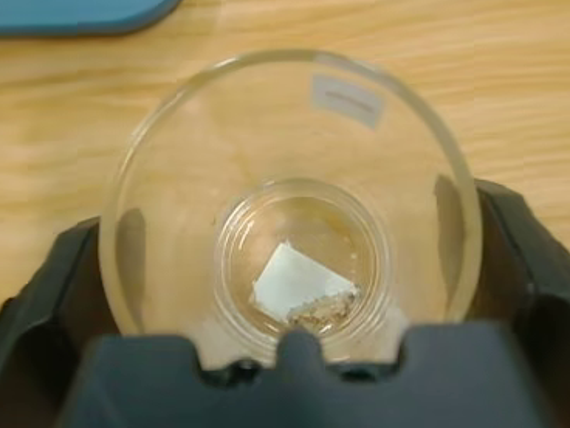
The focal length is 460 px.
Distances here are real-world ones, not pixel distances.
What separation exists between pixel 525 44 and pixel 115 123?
161 mm

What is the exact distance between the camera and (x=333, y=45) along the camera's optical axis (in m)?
0.184

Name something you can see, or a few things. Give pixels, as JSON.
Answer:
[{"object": "clear glass tumbler", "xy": [291, 211]}]

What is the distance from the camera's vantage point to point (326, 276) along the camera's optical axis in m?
0.154

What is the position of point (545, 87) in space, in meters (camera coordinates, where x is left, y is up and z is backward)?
(-0.097, 0.047, -0.173)

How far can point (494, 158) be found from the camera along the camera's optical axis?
170 mm

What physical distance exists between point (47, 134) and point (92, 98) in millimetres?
23

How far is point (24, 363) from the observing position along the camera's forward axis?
0.076 metres

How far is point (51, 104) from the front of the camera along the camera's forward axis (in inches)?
7.43

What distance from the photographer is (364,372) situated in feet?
0.177

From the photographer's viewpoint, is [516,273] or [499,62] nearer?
[516,273]

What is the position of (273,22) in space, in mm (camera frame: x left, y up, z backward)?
(5, 76, -188)

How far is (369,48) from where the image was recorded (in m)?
0.182

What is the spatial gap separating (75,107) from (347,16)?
115 millimetres

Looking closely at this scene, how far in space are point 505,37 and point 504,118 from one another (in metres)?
0.032

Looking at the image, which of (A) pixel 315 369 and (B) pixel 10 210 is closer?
(A) pixel 315 369

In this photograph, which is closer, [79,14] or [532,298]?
[532,298]

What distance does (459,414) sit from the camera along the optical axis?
0.155ft
